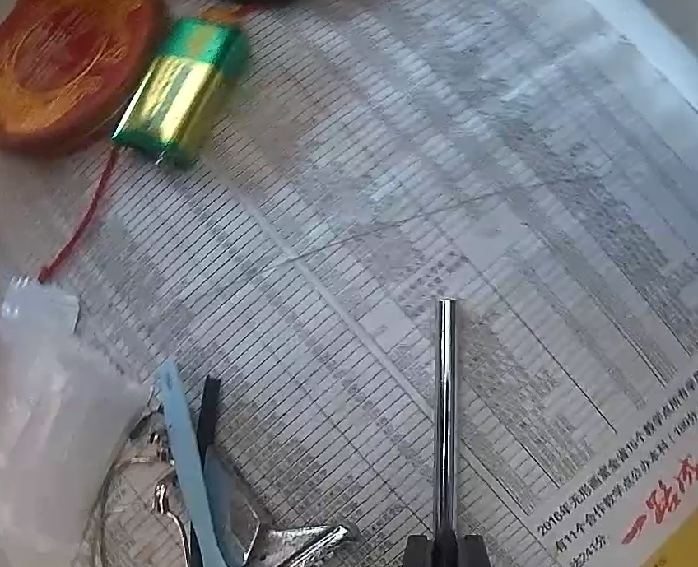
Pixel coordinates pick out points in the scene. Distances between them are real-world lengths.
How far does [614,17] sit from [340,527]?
0.686ft

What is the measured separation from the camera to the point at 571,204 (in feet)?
0.636

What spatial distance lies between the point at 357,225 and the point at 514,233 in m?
0.050

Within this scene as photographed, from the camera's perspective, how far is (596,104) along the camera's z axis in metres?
0.201

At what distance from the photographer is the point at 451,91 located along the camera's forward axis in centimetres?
20.5

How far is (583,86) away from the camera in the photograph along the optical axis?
202 millimetres

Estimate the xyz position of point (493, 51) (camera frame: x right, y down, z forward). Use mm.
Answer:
(48, -85, 207)

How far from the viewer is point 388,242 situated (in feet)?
0.643

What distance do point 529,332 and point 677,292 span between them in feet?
0.179

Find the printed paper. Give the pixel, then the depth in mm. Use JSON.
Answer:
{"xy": [526, 233], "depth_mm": 193}

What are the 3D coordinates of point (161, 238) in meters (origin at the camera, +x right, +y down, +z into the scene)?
(-0.064, -0.017, 0.203)

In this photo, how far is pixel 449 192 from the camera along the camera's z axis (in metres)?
0.198

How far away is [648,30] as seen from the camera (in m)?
0.204

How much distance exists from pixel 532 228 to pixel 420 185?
3.9 cm

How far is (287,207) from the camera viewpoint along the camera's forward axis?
201 mm
